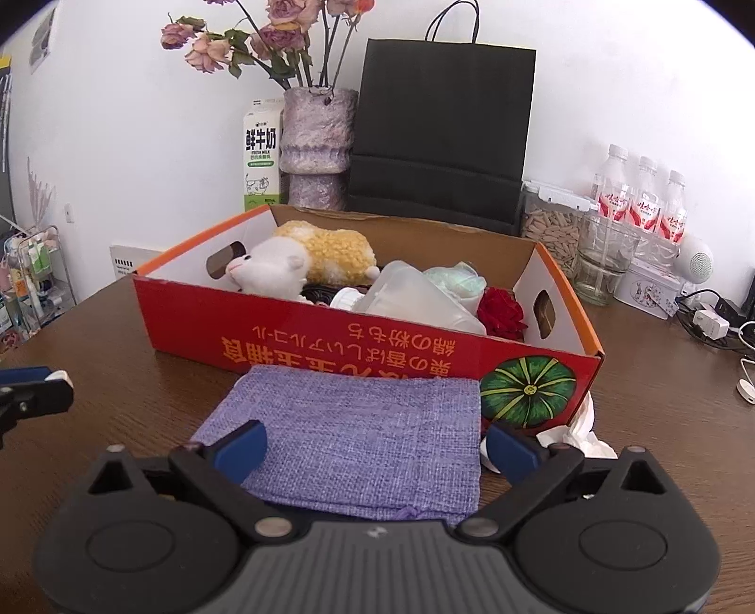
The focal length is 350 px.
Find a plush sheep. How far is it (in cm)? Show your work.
Pixel: (342, 256)
Opposite edges: (321, 283), (331, 230)
Apparent size = √((331 − 321)² + (283 − 230)²) = 54 px
Real size ≈ 4.9 cm
Depth = focal length × real size / apparent size = 350 × 4.9 / 54 = 31.8 cm
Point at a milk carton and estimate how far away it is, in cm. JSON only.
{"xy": [263, 188], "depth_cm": 56.5}
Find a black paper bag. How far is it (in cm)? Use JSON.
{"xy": [444, 111], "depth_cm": 40.3}
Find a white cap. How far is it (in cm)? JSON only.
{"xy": [614, 150], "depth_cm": 39.1}
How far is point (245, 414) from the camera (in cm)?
16.5
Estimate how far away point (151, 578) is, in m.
0.036
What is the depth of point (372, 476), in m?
0.133
